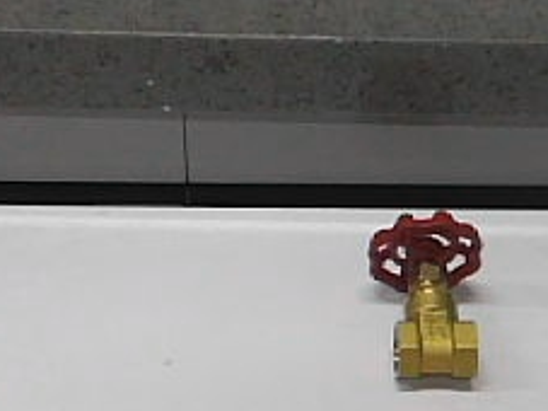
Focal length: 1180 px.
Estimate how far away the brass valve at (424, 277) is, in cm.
54.1
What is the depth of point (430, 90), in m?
0.557
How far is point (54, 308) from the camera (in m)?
0.538
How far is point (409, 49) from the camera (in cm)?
54.3
